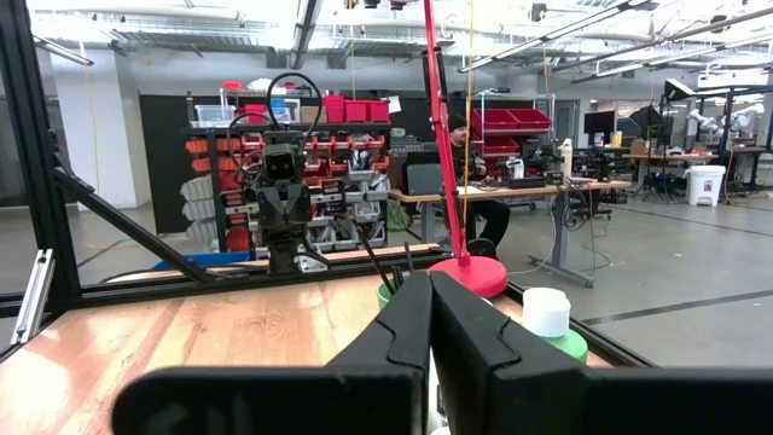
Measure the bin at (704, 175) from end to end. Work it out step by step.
Real span: about 48.3 cm
Endpoints: (705, 166), (705, 203)
Span in pixels = 203 - 166 = 37 px
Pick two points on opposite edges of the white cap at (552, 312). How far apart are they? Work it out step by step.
Real span: about 2.6 cm
Endpoints: (523, 312), (569, 312)
Span in pixels = 569 - 523 = 46 px
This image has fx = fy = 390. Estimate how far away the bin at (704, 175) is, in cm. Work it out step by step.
Depth = focal length * real span / span in pixels = 390 * 48.3 / 37 = 509.1 cm
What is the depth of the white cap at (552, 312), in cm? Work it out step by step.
Depth = focal length * real span / span in pixels = 390 * 2.6 / 46 = 22.0 cm
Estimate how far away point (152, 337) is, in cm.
54.3
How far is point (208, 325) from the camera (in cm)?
57.5
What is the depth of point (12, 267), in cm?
283.6
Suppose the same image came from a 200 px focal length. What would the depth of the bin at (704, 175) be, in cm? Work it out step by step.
Depth = focal length * real span / span in pixels = 200 * 48.3 / 37 = 261.1 cm
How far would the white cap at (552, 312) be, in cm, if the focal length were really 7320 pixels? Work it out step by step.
Depth = focal length * real span / span in pixels = 7320 * 2.6 / 46 = 413.7 cm
